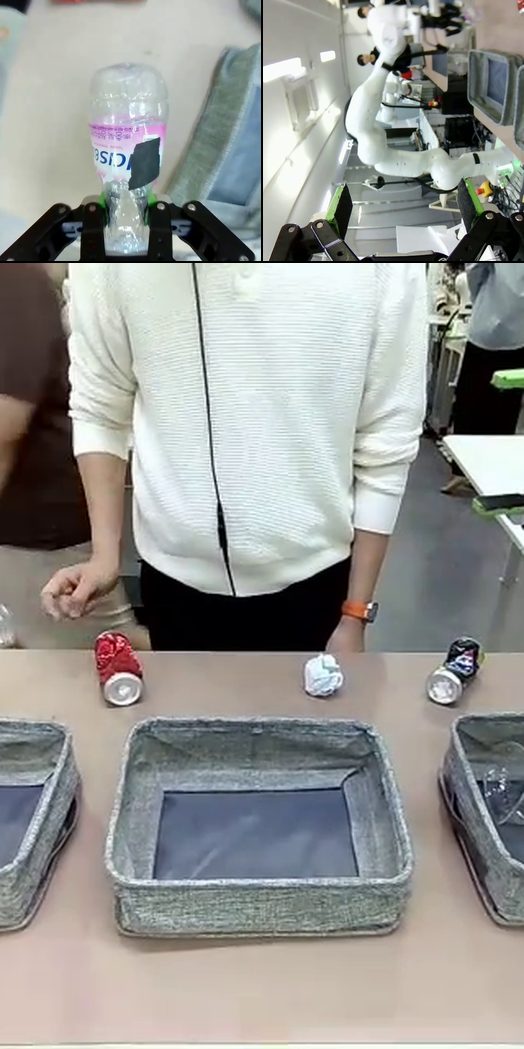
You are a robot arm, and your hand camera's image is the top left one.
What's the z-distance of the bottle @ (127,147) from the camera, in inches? 4.2
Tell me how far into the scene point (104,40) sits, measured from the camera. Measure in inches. 9.2
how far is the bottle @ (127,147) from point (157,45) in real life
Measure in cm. 18.6
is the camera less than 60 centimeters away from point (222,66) yes
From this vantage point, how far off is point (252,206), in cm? 33.5
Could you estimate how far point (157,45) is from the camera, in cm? 24.2
